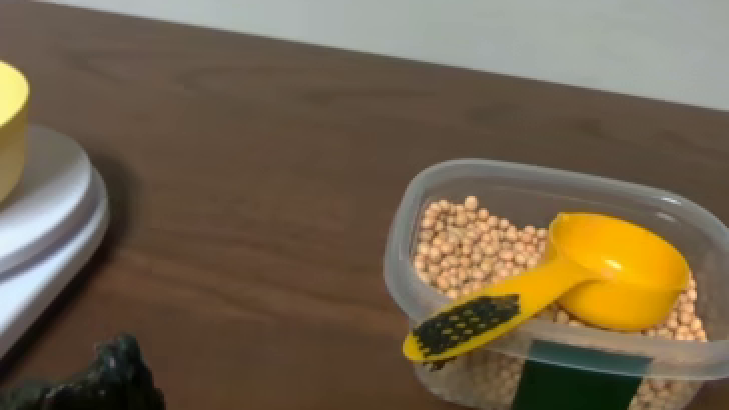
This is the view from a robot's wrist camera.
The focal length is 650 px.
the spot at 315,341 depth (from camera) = 32.2 cm.
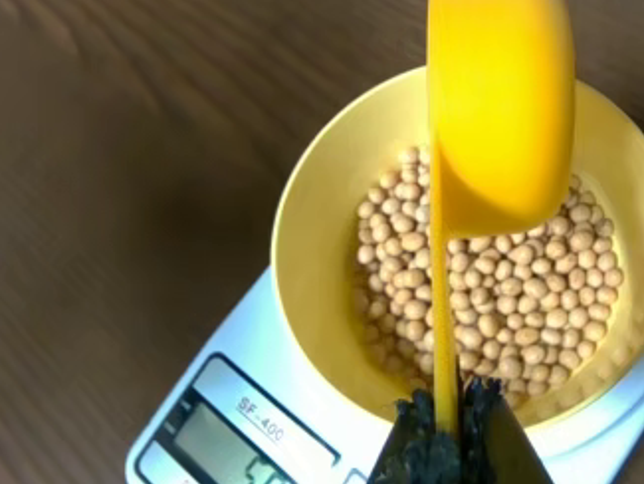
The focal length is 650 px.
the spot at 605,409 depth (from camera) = 19.5 cm.
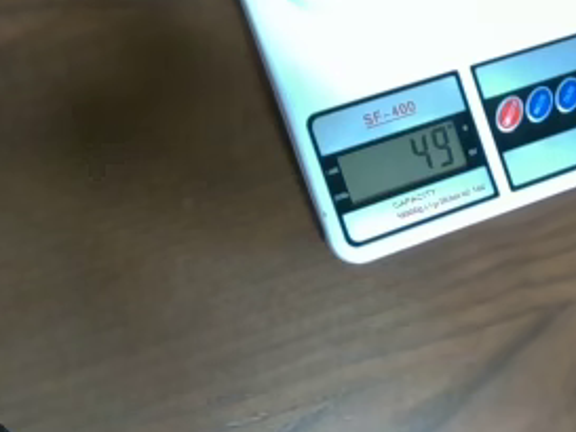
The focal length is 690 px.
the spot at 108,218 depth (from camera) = 28.1 cm.
